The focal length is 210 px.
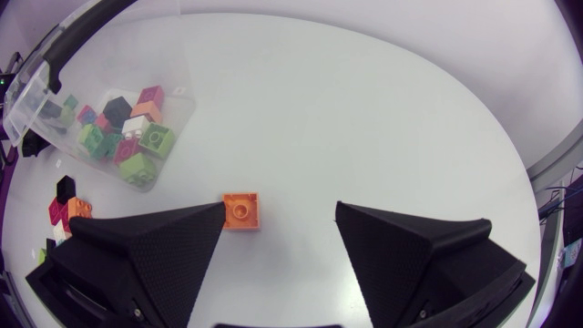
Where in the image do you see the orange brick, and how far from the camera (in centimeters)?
[242, 211], 17.9 centimeters

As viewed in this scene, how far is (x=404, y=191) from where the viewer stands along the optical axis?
20.2 centimetres

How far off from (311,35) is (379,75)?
0.145 meters

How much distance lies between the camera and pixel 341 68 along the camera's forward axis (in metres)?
0.294

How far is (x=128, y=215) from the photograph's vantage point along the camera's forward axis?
17.9 centimetres

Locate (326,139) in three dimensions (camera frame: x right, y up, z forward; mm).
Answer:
(49, 15, 231)

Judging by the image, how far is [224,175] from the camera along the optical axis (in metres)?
0.208

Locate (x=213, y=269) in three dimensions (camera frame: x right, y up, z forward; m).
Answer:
(-0.064, -0.107, 0.163)

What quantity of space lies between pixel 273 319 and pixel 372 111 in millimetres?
265

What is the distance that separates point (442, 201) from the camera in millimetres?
195

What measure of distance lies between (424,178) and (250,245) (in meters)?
0.213

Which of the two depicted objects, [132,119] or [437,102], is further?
[437,102]

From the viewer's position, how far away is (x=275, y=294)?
0.506 feet

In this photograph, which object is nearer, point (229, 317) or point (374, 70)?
point (229, 317)

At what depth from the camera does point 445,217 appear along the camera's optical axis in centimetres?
18.6

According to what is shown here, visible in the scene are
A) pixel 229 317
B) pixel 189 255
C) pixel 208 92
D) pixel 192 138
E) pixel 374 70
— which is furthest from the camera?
pixel 374 70

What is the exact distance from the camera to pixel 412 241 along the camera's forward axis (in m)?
0.049

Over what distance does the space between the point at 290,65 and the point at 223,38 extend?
15.1 centimetres
